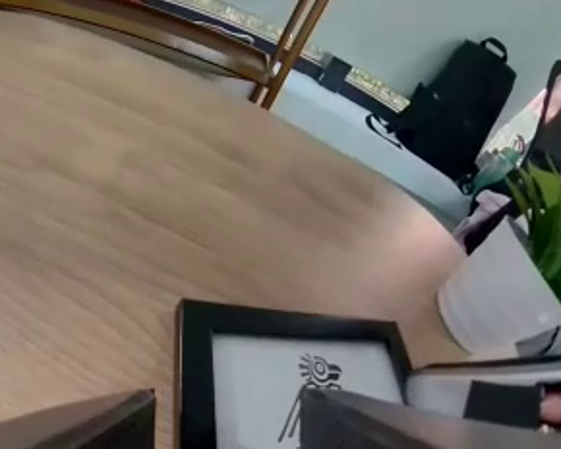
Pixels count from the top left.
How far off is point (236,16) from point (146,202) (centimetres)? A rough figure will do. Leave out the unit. 100
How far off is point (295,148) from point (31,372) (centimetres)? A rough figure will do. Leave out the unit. 33
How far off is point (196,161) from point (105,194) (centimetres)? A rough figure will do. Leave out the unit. 9
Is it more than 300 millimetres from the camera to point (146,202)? no
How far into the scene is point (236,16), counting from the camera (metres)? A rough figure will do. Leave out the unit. 0.89
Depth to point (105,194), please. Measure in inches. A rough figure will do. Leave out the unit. 7
